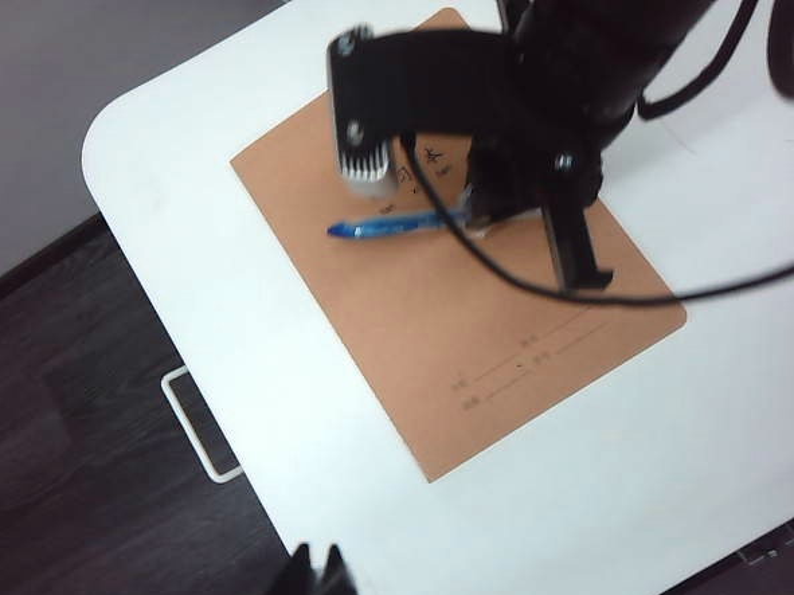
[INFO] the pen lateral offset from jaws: 0.6cm to the right
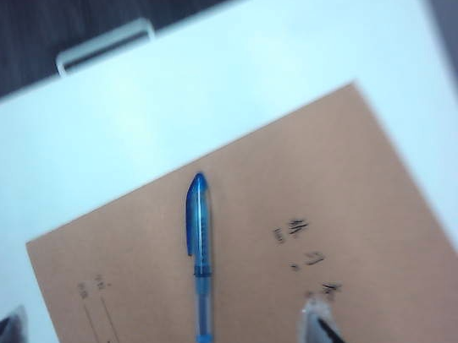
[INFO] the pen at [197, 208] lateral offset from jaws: 1.0cm to the right
